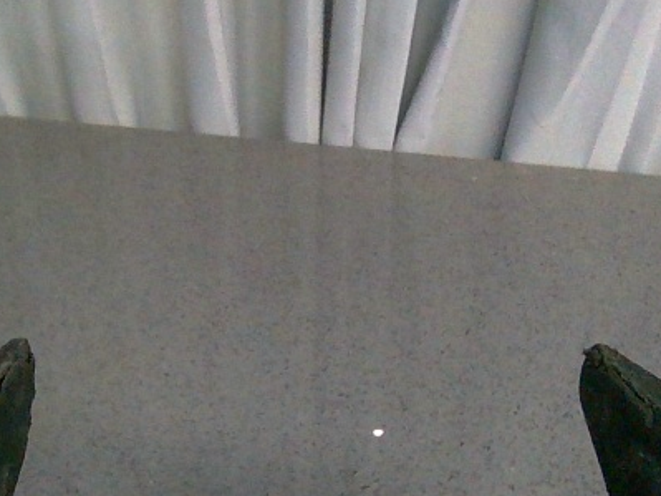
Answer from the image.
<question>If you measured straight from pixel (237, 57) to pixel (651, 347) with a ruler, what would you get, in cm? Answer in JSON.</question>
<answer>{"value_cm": 44.2}</answer>
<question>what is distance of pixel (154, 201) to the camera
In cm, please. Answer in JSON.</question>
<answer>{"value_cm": 57.4}</answer>
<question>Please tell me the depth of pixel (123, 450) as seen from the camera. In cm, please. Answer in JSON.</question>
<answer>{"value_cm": 35.7}</answer>
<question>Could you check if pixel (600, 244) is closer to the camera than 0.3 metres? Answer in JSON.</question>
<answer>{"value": false}</answer>
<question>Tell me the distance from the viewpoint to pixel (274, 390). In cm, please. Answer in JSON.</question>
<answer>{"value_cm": 39.9}</answer>
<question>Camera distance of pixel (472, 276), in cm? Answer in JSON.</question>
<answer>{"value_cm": 50.1}</answer>
